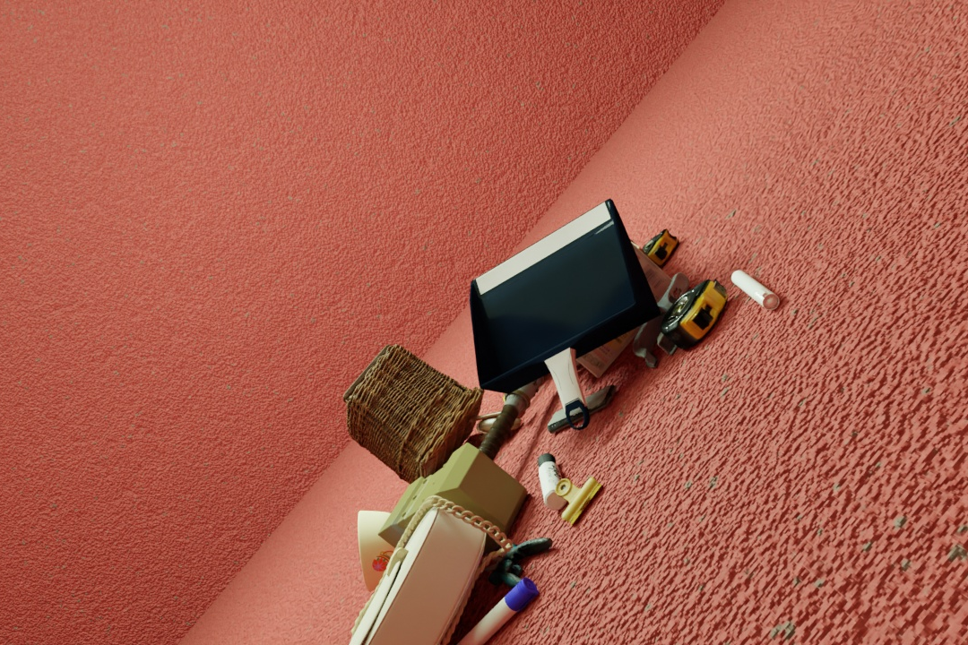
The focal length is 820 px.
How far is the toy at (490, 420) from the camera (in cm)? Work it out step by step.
Endpoints: (475, 425), (522, 422)
Actual size ≈ 7.3 cm
Size in the image = √((522 − 475)² + (425 − 422)²) = 47 px
Distance from the camera = focal length × actual size / size in the image = 820 × 7.3 / 47 = 127.4 cm
